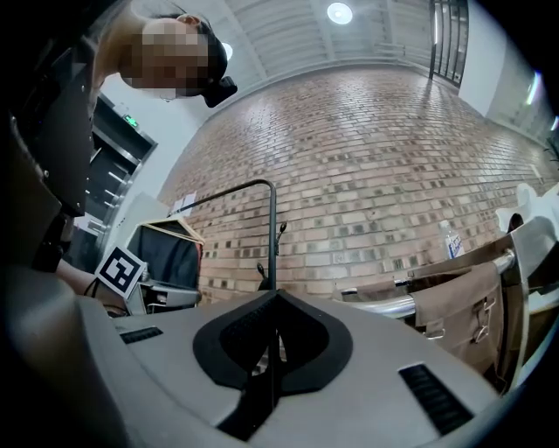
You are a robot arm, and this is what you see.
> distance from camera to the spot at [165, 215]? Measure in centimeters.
136.8 centimeters
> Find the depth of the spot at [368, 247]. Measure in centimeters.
52.0 centimeters
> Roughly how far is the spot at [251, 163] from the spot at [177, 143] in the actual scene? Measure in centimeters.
286.9 centimeters
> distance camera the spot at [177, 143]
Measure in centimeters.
237.5 centimeters
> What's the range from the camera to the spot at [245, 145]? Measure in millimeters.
1274 millimeters
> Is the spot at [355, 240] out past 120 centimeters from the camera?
no
